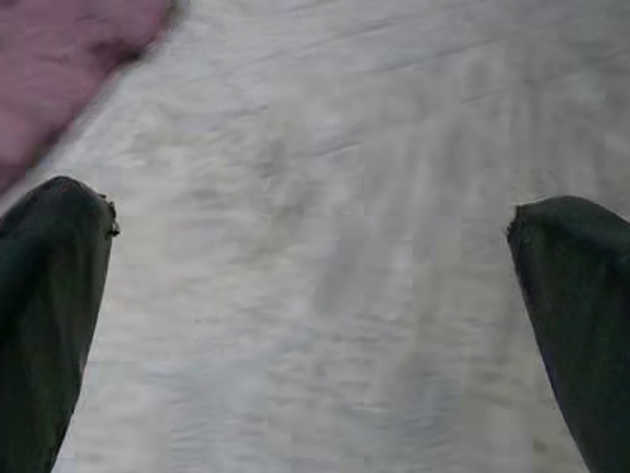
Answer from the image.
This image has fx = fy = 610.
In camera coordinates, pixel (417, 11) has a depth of 82 centimetres.
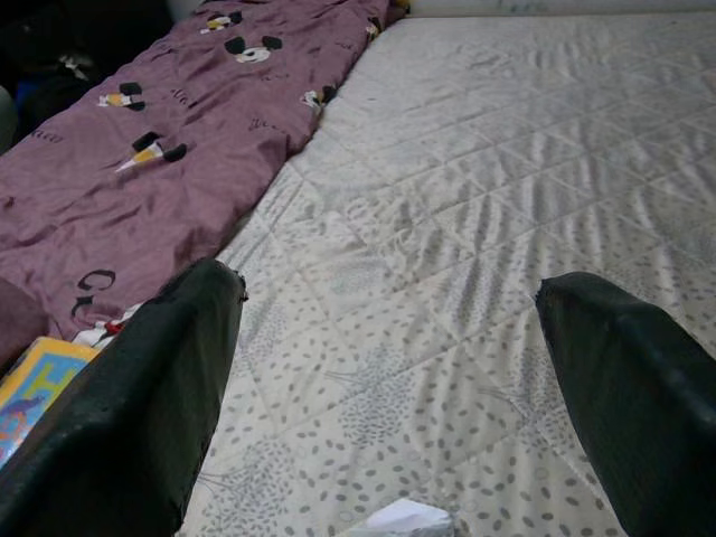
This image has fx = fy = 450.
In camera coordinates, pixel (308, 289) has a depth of 54 centimetres.
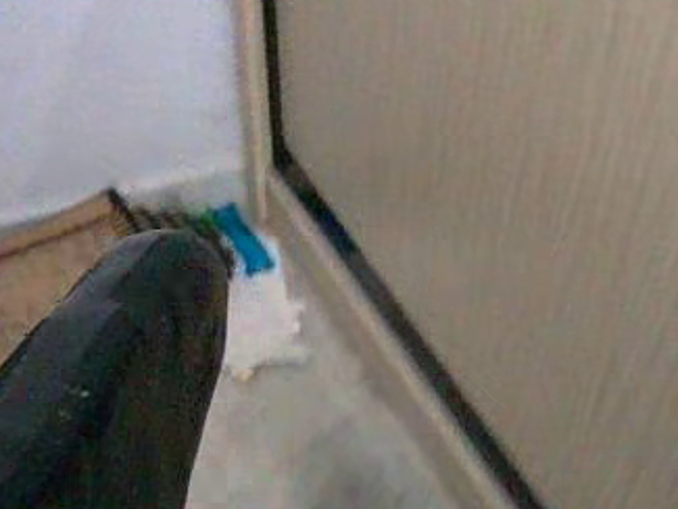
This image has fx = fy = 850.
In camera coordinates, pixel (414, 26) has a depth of 74 centimetres.
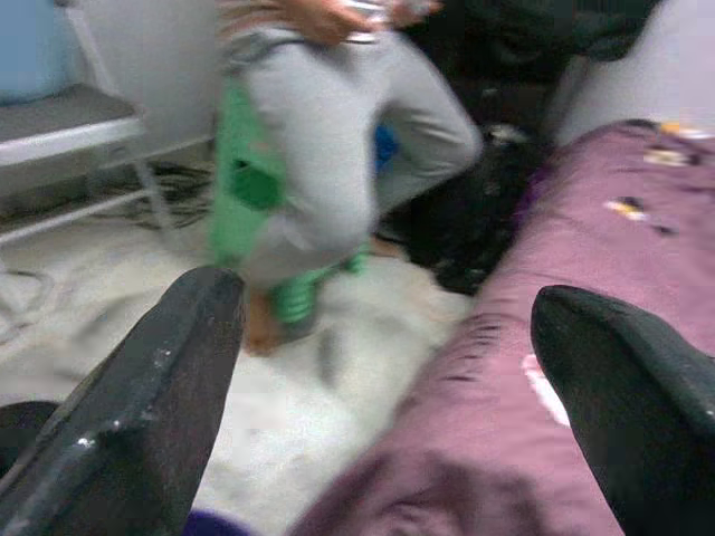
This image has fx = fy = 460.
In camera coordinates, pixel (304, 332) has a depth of 108 centimetres.
